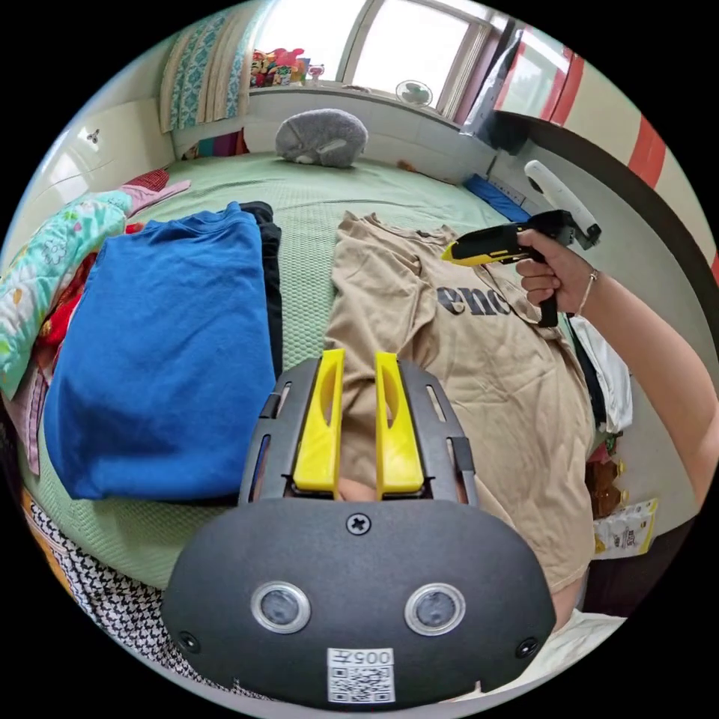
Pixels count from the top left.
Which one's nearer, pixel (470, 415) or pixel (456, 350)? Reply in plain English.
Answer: That would be pixel (470, 415).
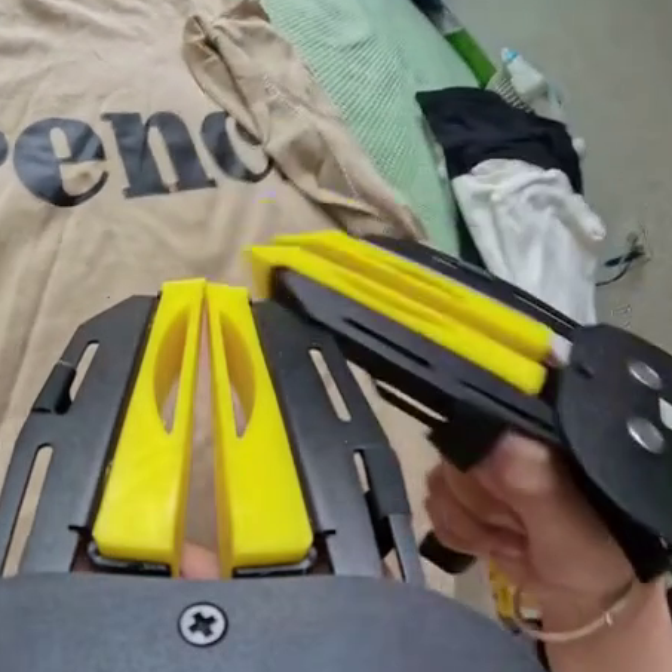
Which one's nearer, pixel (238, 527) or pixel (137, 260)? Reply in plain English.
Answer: That would be pixel (238, 527).
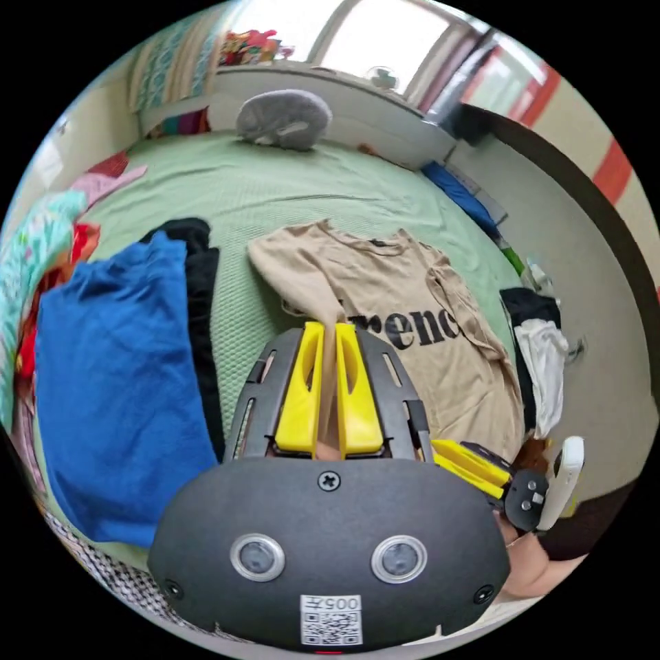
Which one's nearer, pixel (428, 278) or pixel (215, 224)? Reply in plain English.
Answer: That would be pixel (215, 224).
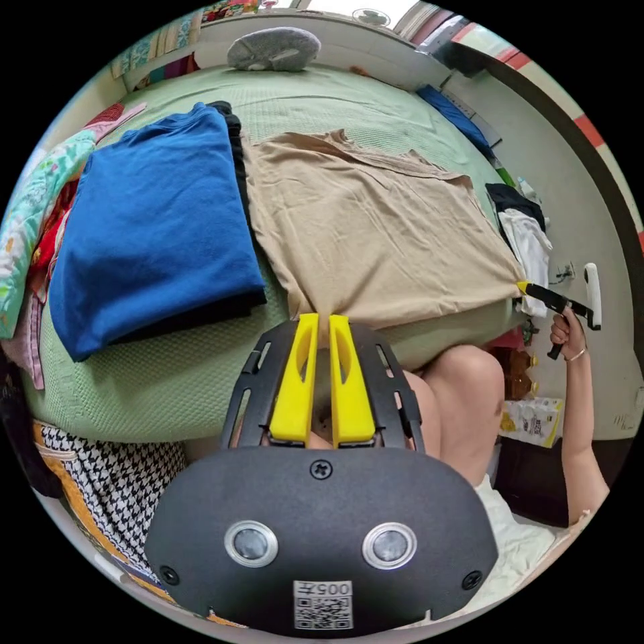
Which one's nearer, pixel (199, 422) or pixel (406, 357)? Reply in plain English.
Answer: That would be pixel (199, 422).
